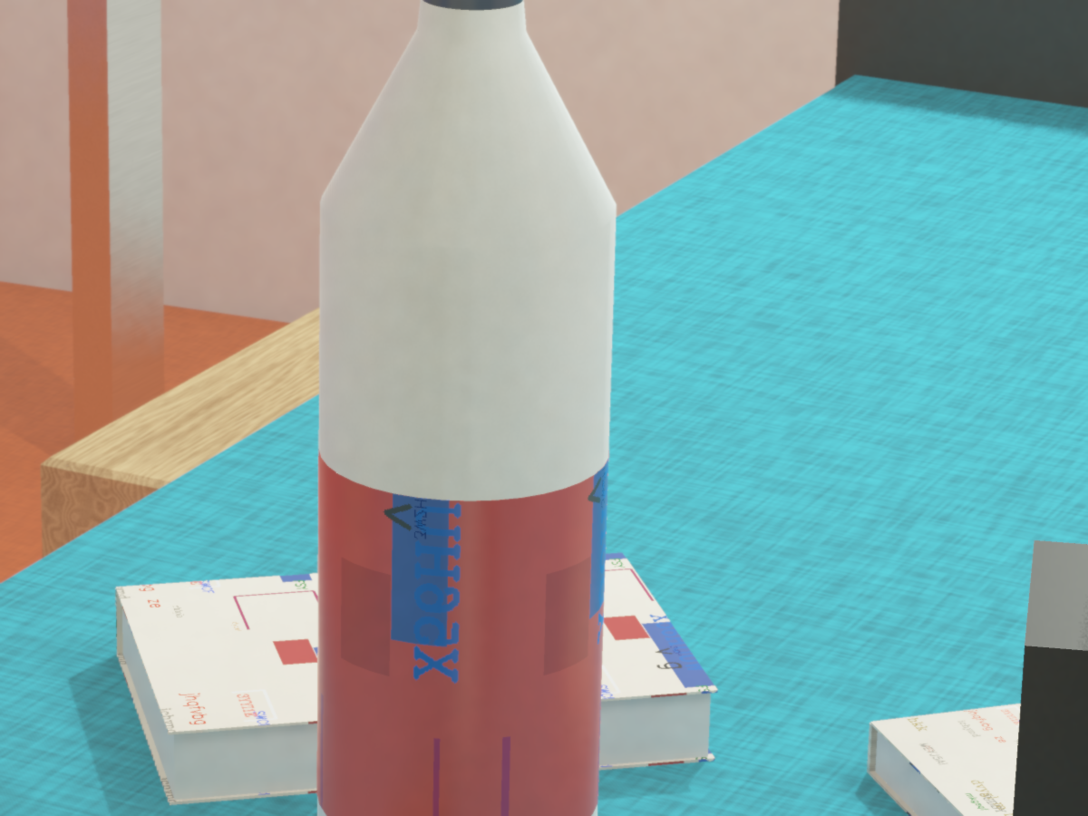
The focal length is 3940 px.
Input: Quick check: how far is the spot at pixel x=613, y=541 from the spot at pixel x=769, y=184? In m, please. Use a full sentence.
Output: The spot at pixel x=613, y=541 and the spot at pixel x=769, y=184 sit about 0.51 m from each other.
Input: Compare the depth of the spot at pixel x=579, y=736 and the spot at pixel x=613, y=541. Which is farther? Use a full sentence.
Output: Comparing the spot at pixel x=613, y=541 and the spot at pixel x=579, y=736, the more distant object is the spot at pixel x=613, y=541.
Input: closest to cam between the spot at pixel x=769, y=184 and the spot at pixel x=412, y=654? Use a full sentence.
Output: Measured from the camera, the closer of the spot at pixel x=769, y=184 and the spot at pixel x=412, y=654 is the spot at pixel x=412, y=654.
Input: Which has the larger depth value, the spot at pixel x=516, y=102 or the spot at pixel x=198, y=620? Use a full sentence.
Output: Given the spot at pixel x=516, y=102 and the spot at pixel x=198, y=620, the farther one from the lens is the spot at pixel x=198, y=620.
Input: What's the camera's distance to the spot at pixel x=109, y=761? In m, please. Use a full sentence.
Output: Measured from the camera, the spot at pixel x=109, y=761 is 1.34 m away.
